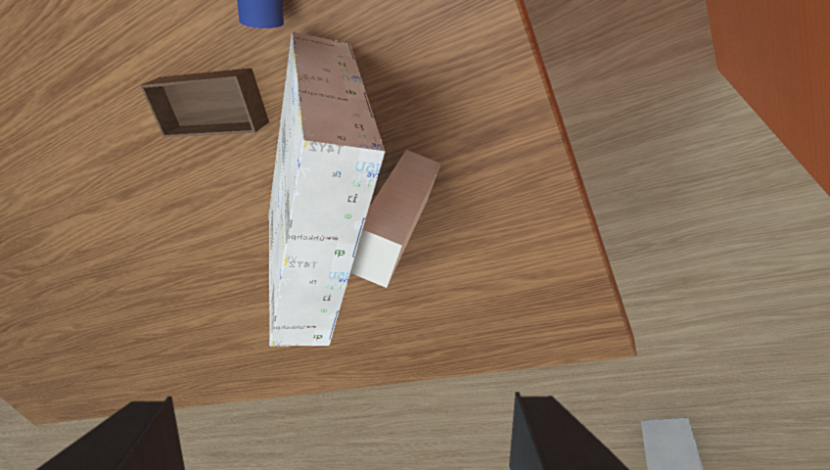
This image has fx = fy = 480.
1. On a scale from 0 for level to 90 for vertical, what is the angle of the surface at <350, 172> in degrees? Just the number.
28
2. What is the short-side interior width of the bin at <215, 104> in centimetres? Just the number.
4.4
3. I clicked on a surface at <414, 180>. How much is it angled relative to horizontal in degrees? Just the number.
90
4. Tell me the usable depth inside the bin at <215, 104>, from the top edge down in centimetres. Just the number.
2.3
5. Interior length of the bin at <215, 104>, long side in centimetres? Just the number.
9.5
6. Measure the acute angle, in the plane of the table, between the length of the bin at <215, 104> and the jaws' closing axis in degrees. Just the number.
10
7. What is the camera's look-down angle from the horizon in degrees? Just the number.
53
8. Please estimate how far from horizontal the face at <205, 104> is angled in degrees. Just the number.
0
